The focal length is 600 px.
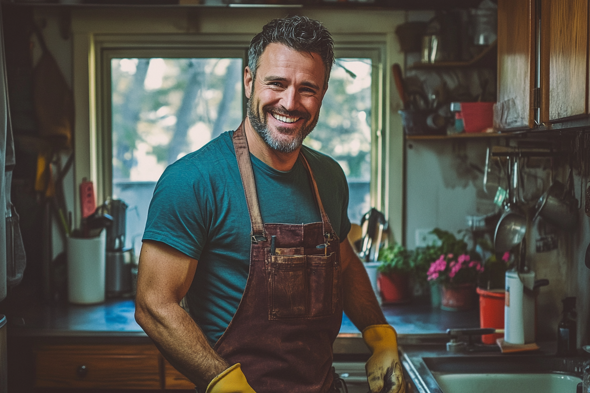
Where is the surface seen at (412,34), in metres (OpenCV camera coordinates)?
(0.53, -0.74, 2.70)

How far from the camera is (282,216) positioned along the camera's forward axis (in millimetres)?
1439

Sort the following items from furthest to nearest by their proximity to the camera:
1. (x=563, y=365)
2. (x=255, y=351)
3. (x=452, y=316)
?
(x=452, y=316), (x=563, y=365), (x=255, y=351)

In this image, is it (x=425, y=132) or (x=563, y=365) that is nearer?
(x=563, y=365)

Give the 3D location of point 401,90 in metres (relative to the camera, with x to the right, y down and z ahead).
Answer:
(0.48, -0.48, 2.70)

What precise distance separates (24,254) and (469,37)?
2.00 meters

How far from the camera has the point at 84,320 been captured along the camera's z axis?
2336 mm

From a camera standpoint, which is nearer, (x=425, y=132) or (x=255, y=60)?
(x=255, y=60)

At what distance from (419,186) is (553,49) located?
1440 mm

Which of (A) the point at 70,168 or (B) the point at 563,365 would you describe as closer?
(B) the point at 563,365

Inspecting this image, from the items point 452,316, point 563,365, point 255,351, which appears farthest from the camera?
point 452,316

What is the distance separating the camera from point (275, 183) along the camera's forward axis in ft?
4.80

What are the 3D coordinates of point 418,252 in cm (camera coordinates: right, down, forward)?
(56, 26, 270)

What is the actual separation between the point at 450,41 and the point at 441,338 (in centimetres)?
131

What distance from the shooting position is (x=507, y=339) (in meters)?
2.04

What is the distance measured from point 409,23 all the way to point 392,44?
0.12m

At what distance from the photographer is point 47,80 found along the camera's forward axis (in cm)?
272

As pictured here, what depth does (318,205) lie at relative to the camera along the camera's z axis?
5.00ft

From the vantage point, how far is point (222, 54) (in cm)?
283

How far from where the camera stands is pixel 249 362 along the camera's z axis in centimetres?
137

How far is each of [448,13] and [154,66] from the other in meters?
1.38

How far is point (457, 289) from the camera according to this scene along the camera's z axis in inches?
98.7

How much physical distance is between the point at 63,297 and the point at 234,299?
1.61 m
